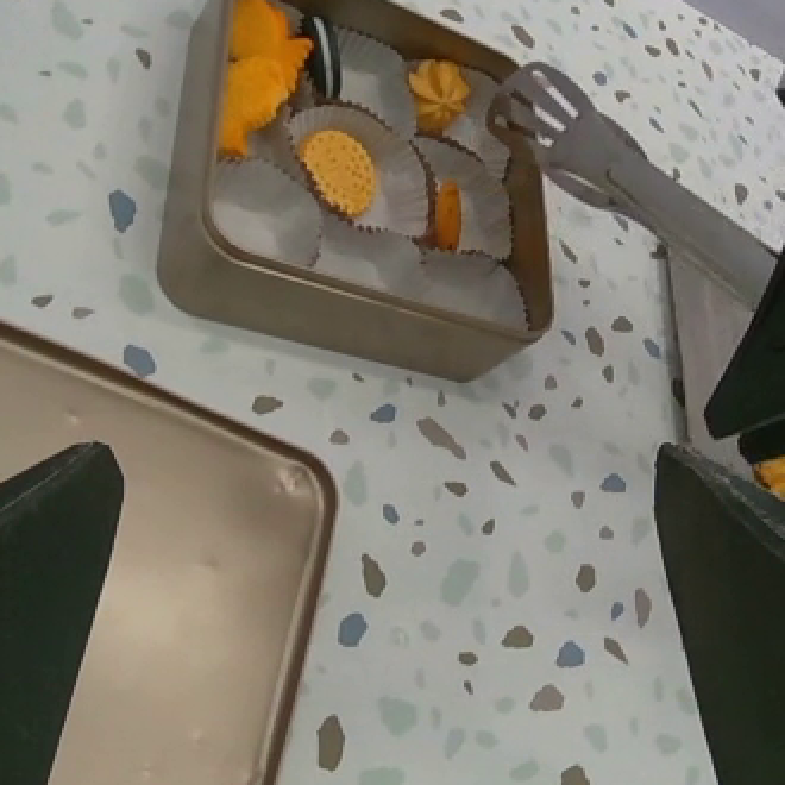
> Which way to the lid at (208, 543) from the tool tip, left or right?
Left!
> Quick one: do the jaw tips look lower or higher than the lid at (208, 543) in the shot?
The jaw tips are higher in the shot.
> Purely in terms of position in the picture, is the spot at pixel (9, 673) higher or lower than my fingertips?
The spot at pixel (9, 673) is lower in the picture.
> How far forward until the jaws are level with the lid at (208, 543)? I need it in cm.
9.9 centimetres ahead.
